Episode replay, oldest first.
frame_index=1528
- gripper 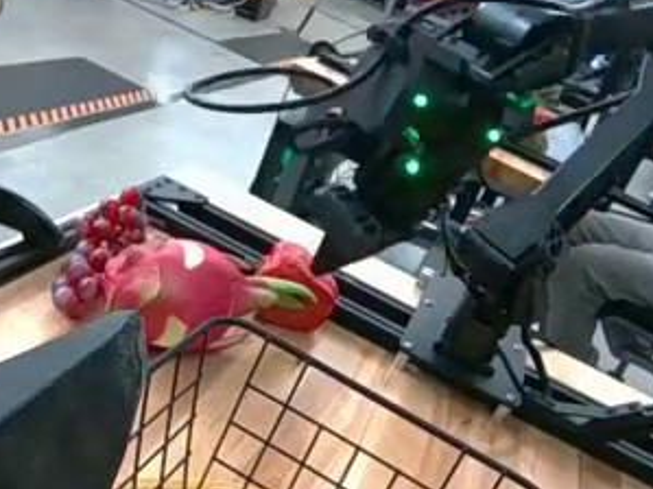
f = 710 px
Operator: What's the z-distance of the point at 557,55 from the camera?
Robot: around 45.9 centimetres
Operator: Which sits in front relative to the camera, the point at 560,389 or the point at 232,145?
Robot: the point at 560,389
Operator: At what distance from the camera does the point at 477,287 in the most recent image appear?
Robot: around 64.9 centimetres
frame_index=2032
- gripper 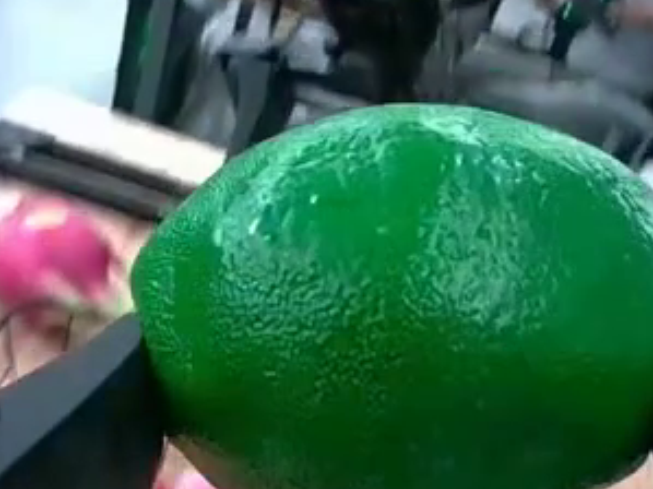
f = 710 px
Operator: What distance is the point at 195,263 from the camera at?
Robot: around 8.8 centimetres
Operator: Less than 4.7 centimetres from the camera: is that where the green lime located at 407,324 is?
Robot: no
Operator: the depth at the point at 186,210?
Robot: around 9.5 centimetres
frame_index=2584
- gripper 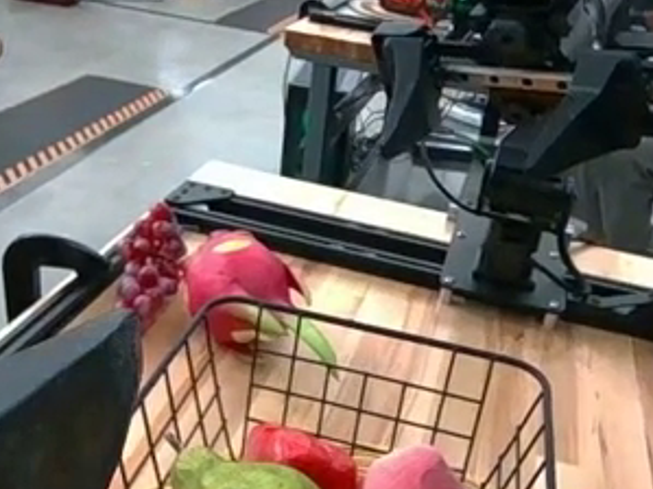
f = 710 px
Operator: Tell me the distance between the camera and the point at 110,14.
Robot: around 444.8 centimetres
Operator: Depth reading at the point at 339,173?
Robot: around 231.1 centimetres
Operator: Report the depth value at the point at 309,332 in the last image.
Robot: around 58.9 centimetres
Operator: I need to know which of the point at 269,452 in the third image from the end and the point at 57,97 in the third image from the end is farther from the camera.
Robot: the point at 57,97 in the third image from the end
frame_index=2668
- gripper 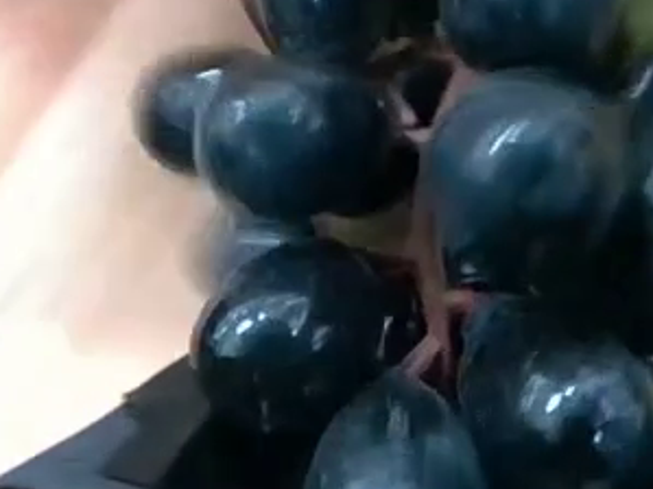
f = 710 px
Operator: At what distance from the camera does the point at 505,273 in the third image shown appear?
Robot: around 70.6 centimetres
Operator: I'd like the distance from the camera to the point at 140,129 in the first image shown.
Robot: around 300.1 centimetres
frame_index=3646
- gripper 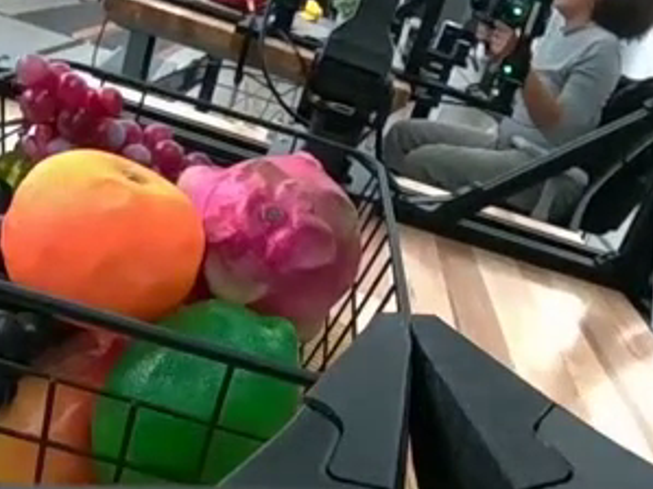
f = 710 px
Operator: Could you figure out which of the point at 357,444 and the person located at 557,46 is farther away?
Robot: the person located at 557,46
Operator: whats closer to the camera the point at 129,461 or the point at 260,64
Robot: the point at 129,461
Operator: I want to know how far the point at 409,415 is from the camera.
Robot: around 9.0 centimetres
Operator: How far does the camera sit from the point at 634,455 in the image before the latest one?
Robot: around 6.7 centimetres
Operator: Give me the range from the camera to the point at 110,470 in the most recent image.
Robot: around 25.9 centimetres
